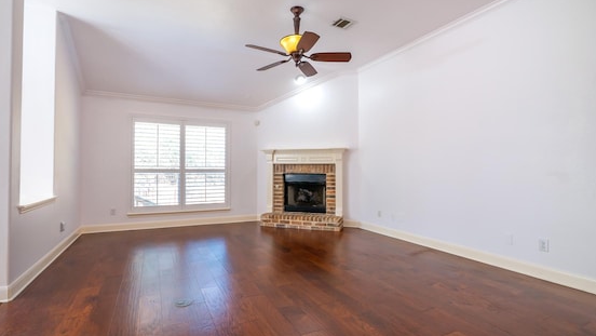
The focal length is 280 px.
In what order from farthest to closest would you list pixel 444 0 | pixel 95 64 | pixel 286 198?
pixel 286 198 → pixel 95 64 → pixel 444 0

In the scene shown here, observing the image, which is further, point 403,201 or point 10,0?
point 403,201

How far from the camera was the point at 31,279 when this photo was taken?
2.63 m

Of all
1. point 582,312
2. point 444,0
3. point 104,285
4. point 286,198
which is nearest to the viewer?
point 582,312

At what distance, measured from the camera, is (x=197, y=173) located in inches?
227

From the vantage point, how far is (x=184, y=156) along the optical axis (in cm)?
564

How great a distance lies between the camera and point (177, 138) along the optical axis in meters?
5.61

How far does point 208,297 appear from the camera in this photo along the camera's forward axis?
2340 millimetres

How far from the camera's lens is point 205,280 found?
8.90 feet

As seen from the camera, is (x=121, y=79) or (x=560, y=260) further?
(x=121, y=79)

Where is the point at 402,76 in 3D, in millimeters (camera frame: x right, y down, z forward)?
(1593, -1405, 4325)

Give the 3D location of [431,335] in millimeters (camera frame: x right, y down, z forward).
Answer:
(869, 1096, 1820)

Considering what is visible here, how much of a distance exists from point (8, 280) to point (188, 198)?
3442mm

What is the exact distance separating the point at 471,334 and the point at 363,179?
3.37 m

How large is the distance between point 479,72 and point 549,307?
250 centimetres

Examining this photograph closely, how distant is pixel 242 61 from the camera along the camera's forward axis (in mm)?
4398

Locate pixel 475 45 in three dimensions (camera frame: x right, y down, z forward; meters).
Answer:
(2.11, -1.45, 3.38)

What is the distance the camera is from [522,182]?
2.96m

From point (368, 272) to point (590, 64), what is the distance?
2758 mm

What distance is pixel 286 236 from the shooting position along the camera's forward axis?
4676mm

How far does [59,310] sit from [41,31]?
302 centimetres

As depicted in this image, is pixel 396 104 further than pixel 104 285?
Yes

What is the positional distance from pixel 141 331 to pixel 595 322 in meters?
3.15
